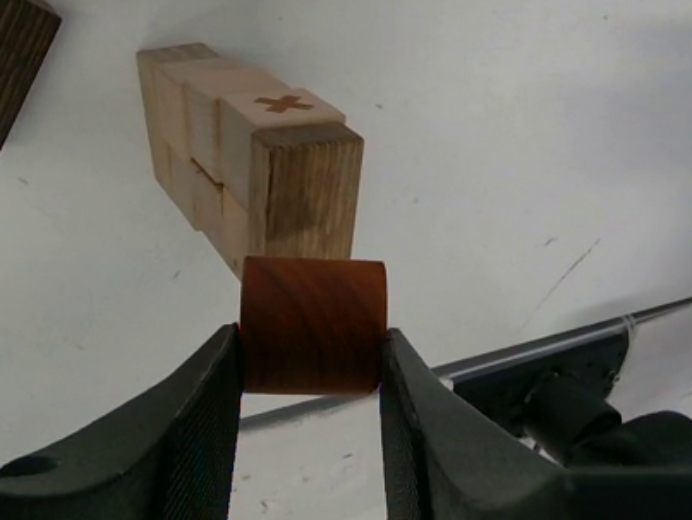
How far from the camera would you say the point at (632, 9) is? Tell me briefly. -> The point at (632, 9) sits 16 inches from the camera.
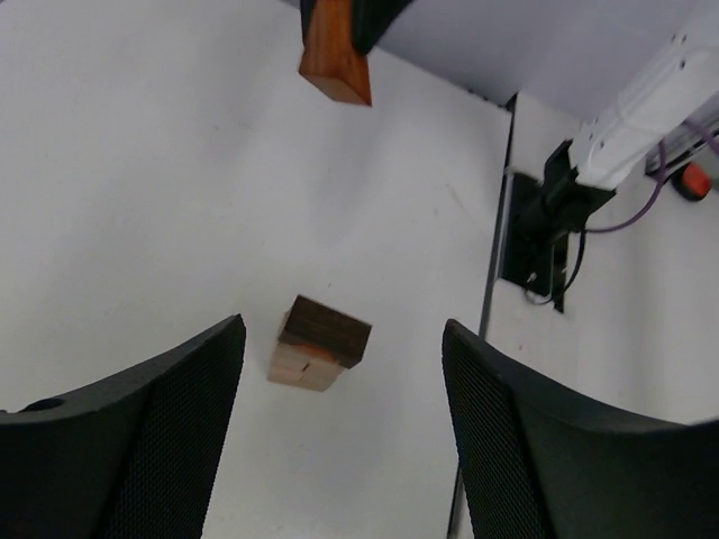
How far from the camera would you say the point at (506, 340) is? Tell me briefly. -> The point at (506, 340) sits 22 inches from the camera.
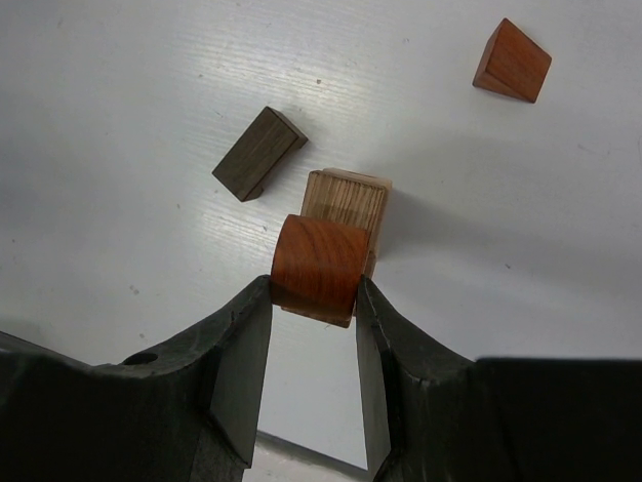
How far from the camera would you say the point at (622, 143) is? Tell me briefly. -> The point at (622, 143) sits 10 inches from the camera.
